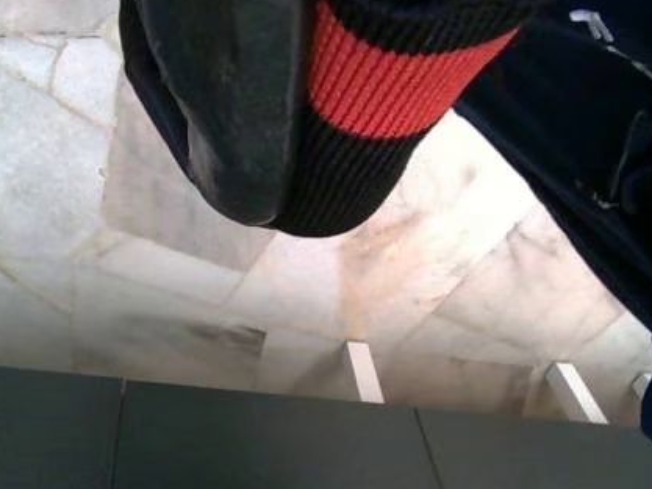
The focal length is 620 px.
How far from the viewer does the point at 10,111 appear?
74.3 cm

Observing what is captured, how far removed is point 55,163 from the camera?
79.4cm

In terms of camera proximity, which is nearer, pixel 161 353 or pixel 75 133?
pixel 75 133

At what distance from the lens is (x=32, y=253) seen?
86.7cm

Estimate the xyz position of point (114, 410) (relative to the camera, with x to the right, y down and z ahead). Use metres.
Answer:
(-0.244, 0.192, 0.699)

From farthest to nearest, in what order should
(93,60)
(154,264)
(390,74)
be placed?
1. (154,264)
2. (93,60)
3. (390,74)

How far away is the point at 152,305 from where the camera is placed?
0.95m

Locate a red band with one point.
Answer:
(410, 67)

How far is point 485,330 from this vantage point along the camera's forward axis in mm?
1097

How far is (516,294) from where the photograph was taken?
3.462ft

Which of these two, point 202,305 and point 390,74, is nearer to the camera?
point 390,74

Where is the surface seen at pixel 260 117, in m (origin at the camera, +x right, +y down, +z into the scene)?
(-0.007, -0.013, 0.064)

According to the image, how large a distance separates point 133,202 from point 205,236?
115mm

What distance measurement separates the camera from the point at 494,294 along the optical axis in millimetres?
1048

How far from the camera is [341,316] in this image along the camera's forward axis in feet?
3.37

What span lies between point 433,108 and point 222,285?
2.977ft

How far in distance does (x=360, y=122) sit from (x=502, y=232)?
0.94m
